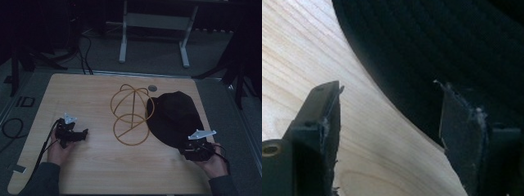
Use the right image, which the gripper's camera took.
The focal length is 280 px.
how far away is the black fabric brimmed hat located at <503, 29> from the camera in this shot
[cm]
14.1 cm or so.
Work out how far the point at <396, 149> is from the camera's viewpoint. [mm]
Maybe 146 mm.
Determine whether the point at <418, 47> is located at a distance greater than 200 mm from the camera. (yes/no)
No
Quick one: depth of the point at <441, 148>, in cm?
The camera is 14.9 cm from the point at <441, 148>.
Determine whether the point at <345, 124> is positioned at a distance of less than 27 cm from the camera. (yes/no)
Yes
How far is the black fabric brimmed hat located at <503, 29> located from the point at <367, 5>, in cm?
Looks like 7.3 cm.
